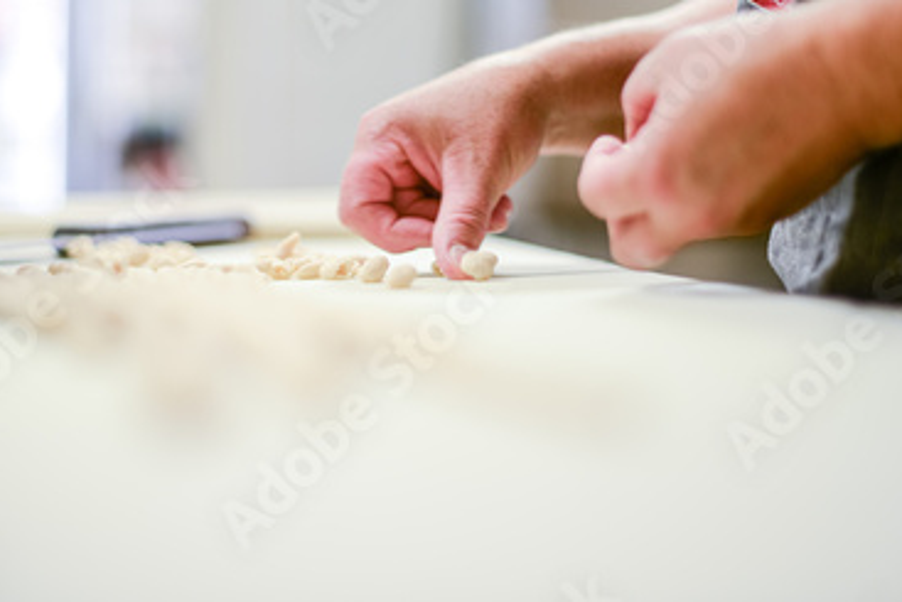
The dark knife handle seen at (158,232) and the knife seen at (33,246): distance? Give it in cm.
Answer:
8
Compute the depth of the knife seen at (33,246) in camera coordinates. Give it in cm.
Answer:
77
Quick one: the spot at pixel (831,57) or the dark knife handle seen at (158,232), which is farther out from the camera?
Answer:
dark knife handle seen at (158,232)
